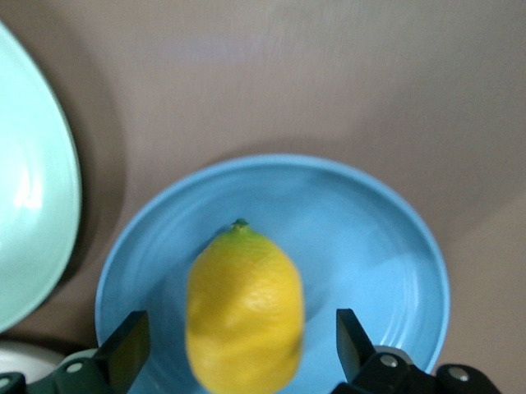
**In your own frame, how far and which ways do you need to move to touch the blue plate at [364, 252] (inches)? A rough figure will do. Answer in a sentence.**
Head 3 in right, 1 in up and 1 in forward.

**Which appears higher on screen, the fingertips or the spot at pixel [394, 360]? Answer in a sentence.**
In the image, the fingertips appear higher than the spot at pixel [394, 360].

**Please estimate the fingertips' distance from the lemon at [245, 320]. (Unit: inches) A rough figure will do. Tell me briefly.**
1 in, roughly.

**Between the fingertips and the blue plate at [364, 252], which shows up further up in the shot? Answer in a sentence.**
In the shot, the blue plate at [364, 252] appears further up.

